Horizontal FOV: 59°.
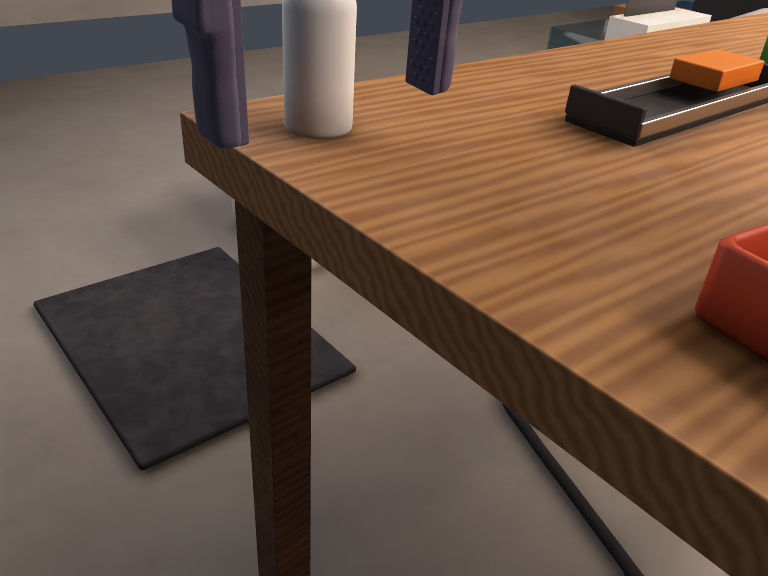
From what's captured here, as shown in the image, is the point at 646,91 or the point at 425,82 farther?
the point at 646,91

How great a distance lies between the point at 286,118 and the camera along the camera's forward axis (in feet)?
1.919

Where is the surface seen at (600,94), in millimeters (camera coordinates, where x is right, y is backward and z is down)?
(198, -622, -177)

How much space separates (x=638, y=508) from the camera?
125.5cm

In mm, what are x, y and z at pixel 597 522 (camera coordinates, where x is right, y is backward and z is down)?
(375, -1195, 412)

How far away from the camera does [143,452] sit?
1267 mm

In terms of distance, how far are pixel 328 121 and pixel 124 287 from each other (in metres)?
1.305

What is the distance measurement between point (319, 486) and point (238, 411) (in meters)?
0.242

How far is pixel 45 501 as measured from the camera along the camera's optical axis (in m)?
1.188

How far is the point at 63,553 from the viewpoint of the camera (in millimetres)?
1106

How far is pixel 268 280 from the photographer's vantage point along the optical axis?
0.666m

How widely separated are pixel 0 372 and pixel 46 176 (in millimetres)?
1039

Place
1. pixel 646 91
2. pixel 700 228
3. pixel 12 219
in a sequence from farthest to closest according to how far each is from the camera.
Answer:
pixel 12 219
pixel 646 91
pixel 700 228

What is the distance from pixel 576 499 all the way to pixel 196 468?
2.306 ft

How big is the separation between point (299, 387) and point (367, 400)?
699mm

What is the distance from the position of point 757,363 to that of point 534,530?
93.3 centimetres

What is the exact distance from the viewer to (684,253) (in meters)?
0.451

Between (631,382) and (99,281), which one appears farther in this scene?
(99,281)

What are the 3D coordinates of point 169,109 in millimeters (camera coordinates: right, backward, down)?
(-915, -2903, -762)

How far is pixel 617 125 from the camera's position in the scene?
61.7cm

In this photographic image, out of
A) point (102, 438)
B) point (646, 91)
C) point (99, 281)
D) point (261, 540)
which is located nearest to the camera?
point (646, 91)

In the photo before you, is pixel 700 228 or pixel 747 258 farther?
pixel 700 228

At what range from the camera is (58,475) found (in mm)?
1237
